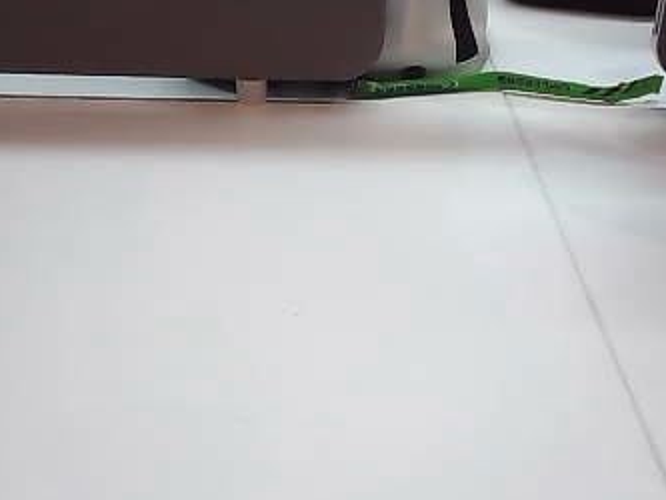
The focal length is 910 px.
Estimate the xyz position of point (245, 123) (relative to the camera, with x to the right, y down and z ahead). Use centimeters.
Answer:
(-6.5, -9.3, 66.9)

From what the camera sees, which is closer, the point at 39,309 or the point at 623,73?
the point at 39,309

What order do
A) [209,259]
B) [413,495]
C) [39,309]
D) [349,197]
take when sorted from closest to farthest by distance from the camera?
[413,495], [39,309], [209,259], [349,197]

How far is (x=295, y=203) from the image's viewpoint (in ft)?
1.793

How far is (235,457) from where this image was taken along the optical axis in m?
0.344

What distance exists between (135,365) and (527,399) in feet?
0.555

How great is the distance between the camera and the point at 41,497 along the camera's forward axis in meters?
0.324

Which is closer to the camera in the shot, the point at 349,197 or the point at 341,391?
the point at 341,391

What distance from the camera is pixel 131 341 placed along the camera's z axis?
0.414 m

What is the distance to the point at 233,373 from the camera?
393mm

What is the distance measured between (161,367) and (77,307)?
0.227 ft

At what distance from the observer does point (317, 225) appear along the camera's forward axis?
52.2cm

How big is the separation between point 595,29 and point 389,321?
0.594m

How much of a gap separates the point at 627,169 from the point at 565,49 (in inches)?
11.40

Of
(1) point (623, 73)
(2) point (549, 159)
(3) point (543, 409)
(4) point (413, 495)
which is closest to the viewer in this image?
(4) point (413, 495)

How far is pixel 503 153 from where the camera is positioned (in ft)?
2.041

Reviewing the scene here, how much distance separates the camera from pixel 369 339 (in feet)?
1.371

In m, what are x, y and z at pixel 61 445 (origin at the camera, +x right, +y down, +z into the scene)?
(-0.105, 0.075, 0.349)

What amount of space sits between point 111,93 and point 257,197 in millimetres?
236

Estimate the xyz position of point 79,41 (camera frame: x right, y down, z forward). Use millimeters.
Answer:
(-190, -156, 685)

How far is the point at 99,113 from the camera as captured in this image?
0.684 meters

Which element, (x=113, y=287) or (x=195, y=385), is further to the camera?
(x=113, y=287)

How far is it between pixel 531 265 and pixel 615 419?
0.430ft
